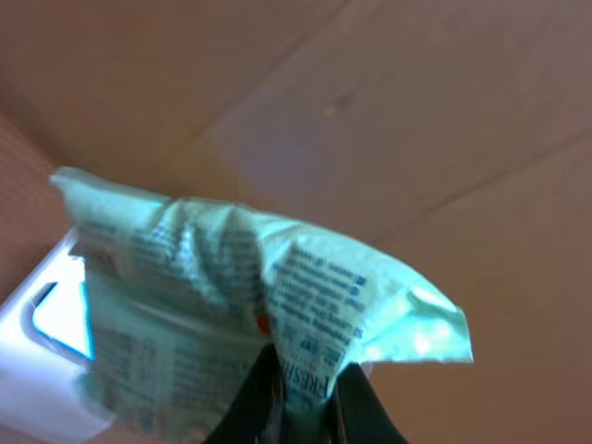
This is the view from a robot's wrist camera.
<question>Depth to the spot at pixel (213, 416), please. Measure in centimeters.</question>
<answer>About 10.7 cm.</answer>
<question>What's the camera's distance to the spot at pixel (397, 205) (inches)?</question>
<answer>Looks like 11.0 in.</answer>
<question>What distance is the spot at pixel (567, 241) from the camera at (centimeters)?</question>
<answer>About 25.7 cm from the camera.</answer>
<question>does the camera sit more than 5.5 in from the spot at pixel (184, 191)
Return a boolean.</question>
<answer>True</answer>
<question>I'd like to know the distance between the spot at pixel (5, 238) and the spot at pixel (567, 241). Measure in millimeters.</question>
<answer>Around 386 mm.</answer>
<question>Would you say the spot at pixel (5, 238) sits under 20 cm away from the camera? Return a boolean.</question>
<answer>False</answer>
